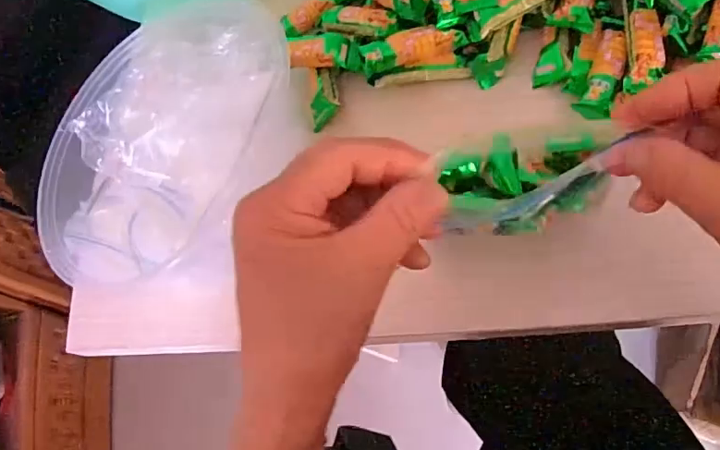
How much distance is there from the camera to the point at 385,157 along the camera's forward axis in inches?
9.09

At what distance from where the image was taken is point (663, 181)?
192mm

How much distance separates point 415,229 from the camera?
229mm

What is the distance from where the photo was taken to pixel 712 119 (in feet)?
0.666

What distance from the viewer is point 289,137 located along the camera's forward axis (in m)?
0.423

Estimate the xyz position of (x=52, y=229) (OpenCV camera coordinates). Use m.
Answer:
(-0.238, -0.005, 0.391)

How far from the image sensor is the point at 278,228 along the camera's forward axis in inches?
8.48

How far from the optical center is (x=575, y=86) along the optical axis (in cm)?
36.8

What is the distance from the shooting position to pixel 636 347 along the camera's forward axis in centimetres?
90.4

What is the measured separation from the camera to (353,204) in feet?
0.810
